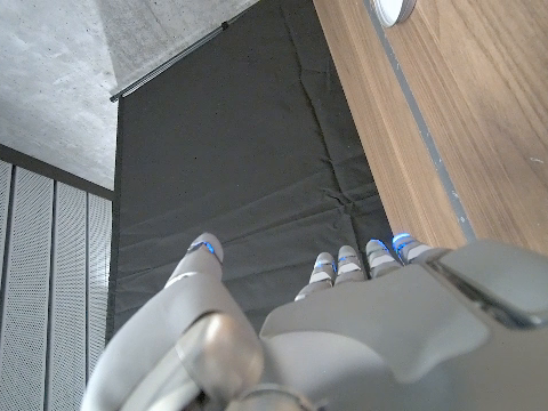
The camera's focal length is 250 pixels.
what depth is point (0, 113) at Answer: Roughly 114.2 centimetres.
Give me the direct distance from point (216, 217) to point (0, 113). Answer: Roughly 116.7 centimetres.
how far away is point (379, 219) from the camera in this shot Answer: Roughly 58.6 centimetres.
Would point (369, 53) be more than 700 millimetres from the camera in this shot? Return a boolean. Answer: False
